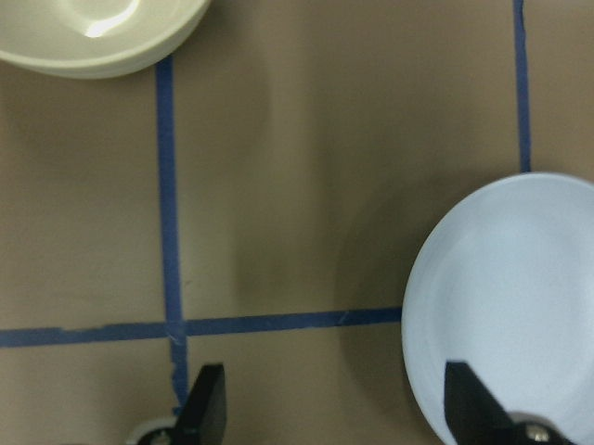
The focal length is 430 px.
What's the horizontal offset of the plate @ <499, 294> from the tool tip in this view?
Right: 0.124 meters
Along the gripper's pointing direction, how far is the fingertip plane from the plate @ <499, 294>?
0.137 meters
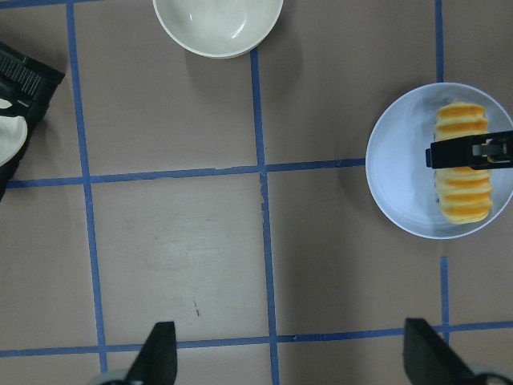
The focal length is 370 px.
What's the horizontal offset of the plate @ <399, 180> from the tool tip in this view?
Right: 0.174 meters
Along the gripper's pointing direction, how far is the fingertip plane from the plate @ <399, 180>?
0.346 meters
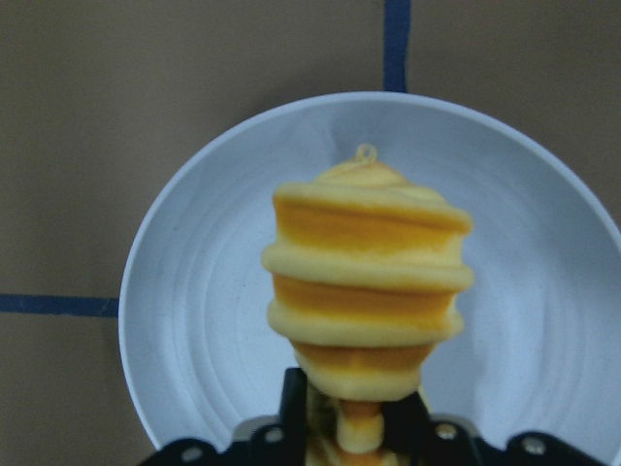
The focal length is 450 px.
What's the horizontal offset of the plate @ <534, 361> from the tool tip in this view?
Right: 0.079 meters
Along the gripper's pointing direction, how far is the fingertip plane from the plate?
0.024 meters
